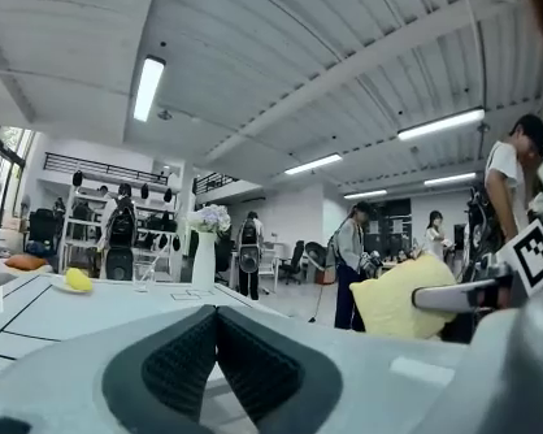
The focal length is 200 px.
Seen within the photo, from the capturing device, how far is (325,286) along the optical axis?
5.286m

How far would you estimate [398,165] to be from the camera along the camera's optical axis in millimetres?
4477

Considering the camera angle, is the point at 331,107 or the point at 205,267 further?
the point at 331,107

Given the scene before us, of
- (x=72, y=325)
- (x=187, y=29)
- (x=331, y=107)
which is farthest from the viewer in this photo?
(x=331, y=107)

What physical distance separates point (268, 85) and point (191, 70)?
3.205ft

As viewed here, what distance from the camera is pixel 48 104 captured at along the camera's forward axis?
1.566 metres

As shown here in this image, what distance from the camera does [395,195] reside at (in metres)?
5.961

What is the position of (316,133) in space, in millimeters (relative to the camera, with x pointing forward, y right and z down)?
(3401, 837, -1465)

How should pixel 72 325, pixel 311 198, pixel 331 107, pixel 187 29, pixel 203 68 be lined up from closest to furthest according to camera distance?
1. pixel 72 325
2. pixel 187 29
3. pixel 203 68
4. pixel 331 107
5. pixel 311 198

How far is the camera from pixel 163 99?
2284 mm

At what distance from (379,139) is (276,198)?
133.86 inches

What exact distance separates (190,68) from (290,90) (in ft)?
4.250

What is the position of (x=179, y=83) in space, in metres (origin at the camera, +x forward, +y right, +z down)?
(2.050, -1.102, -1.766)

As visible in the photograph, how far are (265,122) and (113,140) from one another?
2.995 meters

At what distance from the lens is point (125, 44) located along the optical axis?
124.2 centimetres

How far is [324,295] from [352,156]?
307.3 cm

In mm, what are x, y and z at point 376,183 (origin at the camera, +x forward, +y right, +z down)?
(5661, 3074, -927)

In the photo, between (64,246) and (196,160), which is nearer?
(64,246)

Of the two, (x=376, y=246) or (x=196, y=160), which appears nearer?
(x=196, y=160)

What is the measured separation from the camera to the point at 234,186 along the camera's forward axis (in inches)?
220.75

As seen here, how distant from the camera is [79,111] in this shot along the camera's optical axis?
1984mm

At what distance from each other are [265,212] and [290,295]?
2859 mm

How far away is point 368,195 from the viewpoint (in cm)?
588.0
